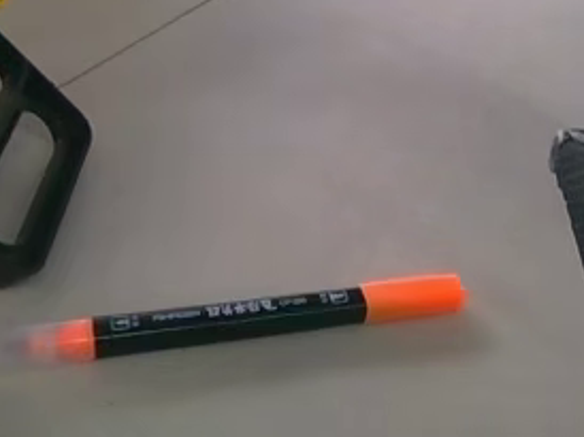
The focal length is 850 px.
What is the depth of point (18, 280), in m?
0.259
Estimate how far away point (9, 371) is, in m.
0.234
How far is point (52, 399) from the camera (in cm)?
22.6
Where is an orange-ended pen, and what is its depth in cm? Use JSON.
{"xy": [408, 299], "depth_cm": 24.6}
